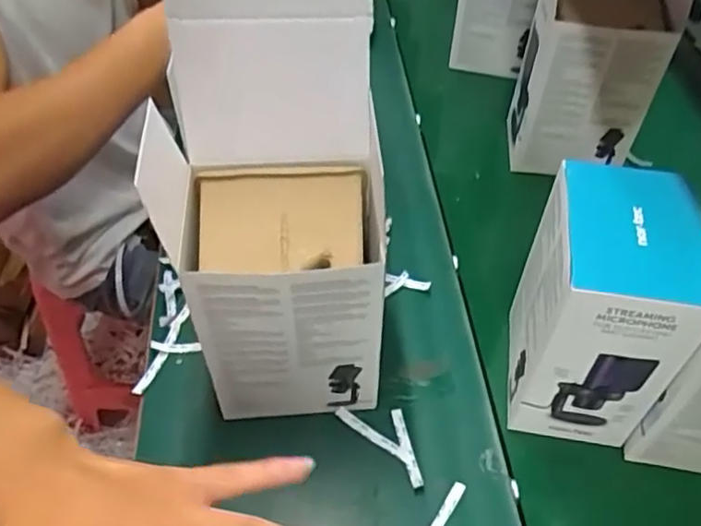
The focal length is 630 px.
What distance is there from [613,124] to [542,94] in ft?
0.334

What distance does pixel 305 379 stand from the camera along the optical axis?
1.892ft

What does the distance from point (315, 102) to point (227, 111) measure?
70 millimetres

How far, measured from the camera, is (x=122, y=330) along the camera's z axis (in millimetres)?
1600

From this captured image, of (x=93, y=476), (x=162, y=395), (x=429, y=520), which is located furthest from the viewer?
(x=162, y=395)

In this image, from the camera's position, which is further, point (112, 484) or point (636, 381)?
point (636, 381)

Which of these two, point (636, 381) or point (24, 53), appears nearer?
point (636, 381)

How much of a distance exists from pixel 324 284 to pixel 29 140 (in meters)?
0.329

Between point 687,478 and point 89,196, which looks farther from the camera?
point 89,196

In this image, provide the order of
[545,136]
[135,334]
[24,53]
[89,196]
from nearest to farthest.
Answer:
[24,53] → [545,136] → [89,196] → [135,334]

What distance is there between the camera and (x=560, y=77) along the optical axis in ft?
2.461

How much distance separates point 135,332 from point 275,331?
119.3cm

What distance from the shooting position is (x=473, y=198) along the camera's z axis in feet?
3.479

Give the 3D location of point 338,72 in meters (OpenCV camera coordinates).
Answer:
(-0.009, -0.142, 0.474)

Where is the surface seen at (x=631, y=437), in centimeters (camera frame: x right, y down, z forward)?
(26.5, 16.5, 58.3)

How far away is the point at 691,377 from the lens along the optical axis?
0.489m

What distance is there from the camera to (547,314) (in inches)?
20.84

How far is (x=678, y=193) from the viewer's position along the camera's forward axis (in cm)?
51.4

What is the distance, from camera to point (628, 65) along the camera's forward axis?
0.716 metres

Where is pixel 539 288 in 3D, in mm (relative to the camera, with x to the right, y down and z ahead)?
(173, 23, 572)

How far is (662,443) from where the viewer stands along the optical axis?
0.565m

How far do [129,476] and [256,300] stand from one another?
17.8 cm

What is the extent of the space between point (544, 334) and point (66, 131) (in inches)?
18.54
